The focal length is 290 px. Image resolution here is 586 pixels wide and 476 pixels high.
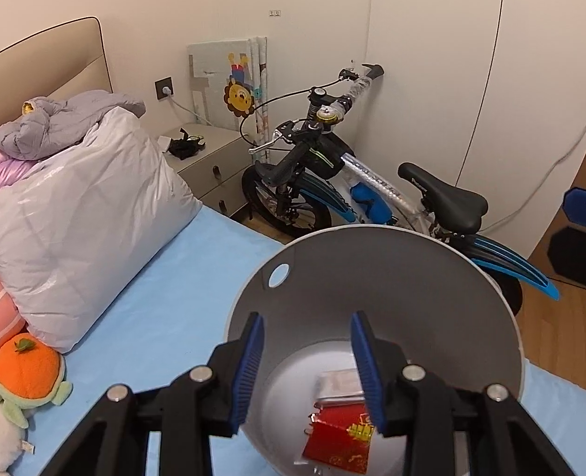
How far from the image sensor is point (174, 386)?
69 millimetres

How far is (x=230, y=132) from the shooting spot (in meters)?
1.177

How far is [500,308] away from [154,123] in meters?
1.357

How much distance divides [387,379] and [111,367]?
1.717ft

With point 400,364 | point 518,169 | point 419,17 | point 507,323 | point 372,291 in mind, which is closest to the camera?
point 400,364

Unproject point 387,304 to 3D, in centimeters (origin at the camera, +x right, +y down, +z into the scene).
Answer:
(10.5, 7.4, 30.1)

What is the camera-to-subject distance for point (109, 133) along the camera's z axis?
463 mm

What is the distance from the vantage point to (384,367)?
79mm

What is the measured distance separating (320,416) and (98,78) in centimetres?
112.2

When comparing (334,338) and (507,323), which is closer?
(507,323)

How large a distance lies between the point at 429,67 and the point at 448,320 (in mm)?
789

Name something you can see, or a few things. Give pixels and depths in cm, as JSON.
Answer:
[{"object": "grey bin", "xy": [459, 281], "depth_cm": 22.8}, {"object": "blue bed", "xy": [175, 290], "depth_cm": 53.9}]

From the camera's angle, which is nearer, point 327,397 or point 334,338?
point 327,397

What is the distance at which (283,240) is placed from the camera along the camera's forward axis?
4.327 ft

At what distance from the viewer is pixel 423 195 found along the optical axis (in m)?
0.657

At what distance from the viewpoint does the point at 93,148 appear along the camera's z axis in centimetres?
42.6

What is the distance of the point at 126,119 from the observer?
50.7 centimetres

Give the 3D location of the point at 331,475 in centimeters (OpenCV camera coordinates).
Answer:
(4.8, 32.0, 28.4)
